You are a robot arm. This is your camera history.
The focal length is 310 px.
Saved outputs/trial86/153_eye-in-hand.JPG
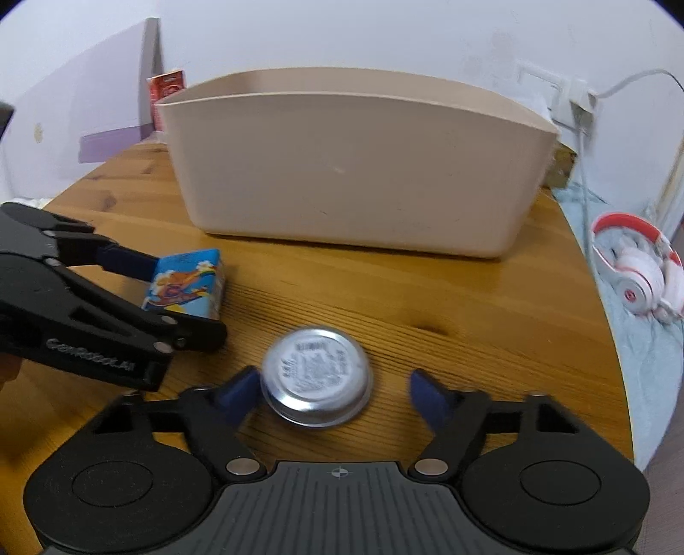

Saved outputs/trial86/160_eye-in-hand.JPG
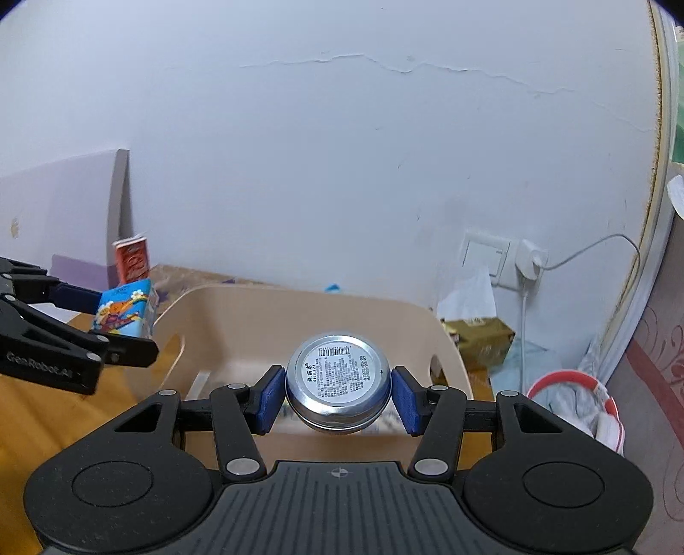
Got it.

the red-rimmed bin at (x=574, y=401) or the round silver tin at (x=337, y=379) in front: round silver tin
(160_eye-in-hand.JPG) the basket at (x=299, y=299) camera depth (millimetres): 376
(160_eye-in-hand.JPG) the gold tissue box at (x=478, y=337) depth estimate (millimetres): 419
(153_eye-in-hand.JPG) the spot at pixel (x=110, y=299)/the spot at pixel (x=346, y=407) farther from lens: spot at pixel (x=346, y=407)
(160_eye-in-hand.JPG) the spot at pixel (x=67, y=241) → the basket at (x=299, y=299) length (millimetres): 793
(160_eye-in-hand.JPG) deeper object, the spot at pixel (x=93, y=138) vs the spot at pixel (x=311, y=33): spot at pixel (x=93, y=138)
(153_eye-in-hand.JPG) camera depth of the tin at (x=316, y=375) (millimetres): 141
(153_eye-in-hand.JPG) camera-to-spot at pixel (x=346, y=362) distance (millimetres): 146
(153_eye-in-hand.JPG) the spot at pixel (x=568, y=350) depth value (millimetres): 175
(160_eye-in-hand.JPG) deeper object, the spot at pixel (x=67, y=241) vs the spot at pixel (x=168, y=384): spot at pixel (x=67, y=241)
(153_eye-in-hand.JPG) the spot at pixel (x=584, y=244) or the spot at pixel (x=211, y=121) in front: spot at pixel (x=211, y=121)
